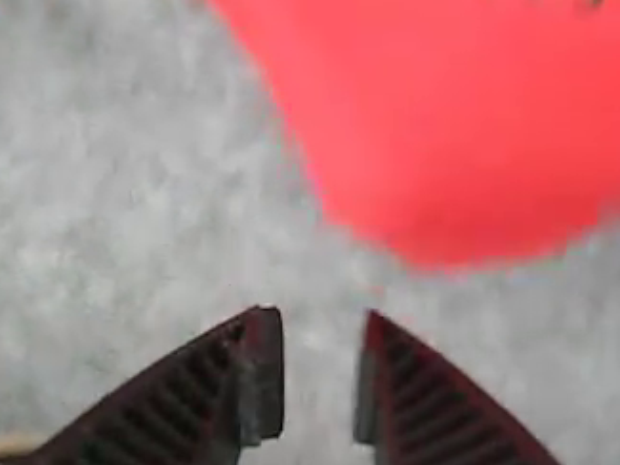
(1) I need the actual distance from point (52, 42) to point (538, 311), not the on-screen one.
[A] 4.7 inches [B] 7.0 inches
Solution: A
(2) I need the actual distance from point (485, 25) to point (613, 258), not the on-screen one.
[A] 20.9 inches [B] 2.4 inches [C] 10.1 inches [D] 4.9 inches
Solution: B
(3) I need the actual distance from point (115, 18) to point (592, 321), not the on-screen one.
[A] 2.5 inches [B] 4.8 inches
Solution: B
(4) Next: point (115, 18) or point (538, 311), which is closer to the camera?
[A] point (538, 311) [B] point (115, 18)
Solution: B
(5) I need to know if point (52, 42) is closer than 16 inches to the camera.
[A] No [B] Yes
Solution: B
